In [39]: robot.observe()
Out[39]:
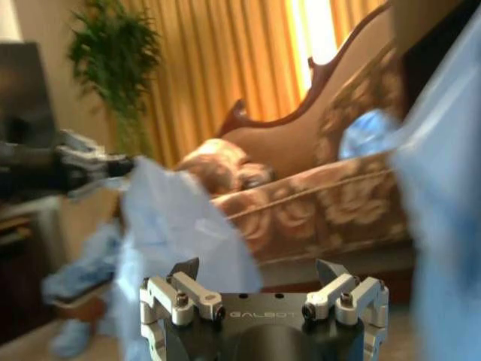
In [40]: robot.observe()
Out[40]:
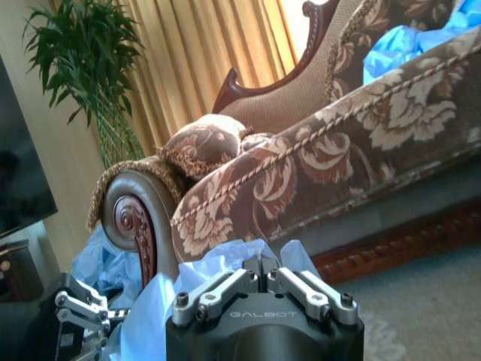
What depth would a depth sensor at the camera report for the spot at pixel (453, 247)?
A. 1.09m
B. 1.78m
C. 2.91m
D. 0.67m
D.
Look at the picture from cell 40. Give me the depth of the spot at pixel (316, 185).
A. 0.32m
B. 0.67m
B.
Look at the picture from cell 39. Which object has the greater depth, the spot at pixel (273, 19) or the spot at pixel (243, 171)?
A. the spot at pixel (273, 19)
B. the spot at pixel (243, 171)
A.
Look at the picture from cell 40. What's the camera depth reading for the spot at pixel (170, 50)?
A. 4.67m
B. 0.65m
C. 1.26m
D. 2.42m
D.
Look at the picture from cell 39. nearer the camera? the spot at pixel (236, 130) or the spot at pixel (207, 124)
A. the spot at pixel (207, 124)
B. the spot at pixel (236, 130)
B.
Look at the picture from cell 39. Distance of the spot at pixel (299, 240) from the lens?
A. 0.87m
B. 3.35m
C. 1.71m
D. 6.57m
A.
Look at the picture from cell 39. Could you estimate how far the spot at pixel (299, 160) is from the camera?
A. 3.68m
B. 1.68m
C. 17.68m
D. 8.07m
B.
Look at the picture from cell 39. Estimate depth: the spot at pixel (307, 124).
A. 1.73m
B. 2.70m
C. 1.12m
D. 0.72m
A.
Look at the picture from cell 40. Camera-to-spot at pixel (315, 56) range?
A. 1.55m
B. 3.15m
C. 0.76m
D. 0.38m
A.
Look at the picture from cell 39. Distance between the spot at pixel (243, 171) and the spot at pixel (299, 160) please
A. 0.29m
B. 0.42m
B.
